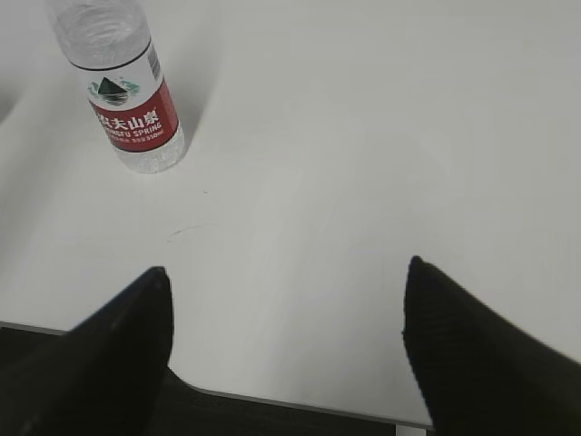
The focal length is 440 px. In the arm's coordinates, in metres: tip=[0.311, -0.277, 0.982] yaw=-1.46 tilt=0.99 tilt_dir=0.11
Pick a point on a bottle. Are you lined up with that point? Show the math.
Bottle: at (103, 38)
Spot straight below the gripper: (282, 409)
Offset right in the picture ≈ -0.124 m
Offset up in the picture ≈ 0.218 m
Picture right, in the arm's axes = (cos(yaw), sin(yaw)) = (cos(-1.46), sin(-1.46)) = (0.111, -0.994)
Picture up, in the arm's axes = (-sin(yaw), cos(yaw)) = (0.994, 0.111)
Move = offset right * picture right + offset up * picture up = -0.124 * (0.111, -0.994) + 0.218 * (0.994, 0.111) = (0.203, 0.147) m
New position = tip + move = (0.311, -0.277) + (0.203, 0.147) = (0.514, -0.130) m
Distance to move = sqrt(0.203^2 + 0.147^2) = 0.251 m
Lined up (within 0.02 m)? 0.251 >= 0.02, so no
